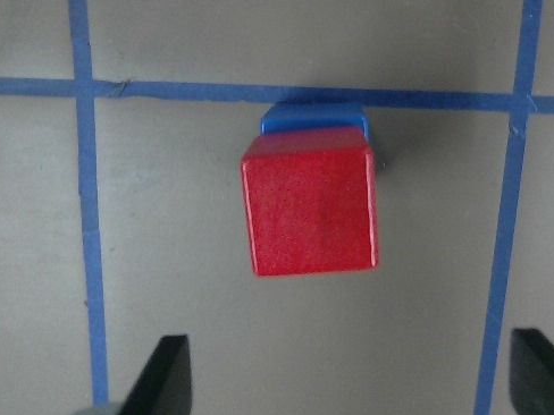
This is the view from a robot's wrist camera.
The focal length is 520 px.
L/R offset to the blue block at 286,117 from the tips? I need it in millimeters. A rough figure will do. Just the number. Use signs: + is right. Answer: -22
Does the red block at 309,181 appear on the left or right relative to the tool tip? Answer: left
how far forward along the approach axis is the red block at 309,181 relative to the finger tips
I need it in millimeters. A rough figure will do. Just the number. Answer: 41
If the hand keeps moving straight where it points, how far until the fingertips are level with the blue block at 286,117? I need it in millimeters. A rough figure will do. Just the number. Answer: 88
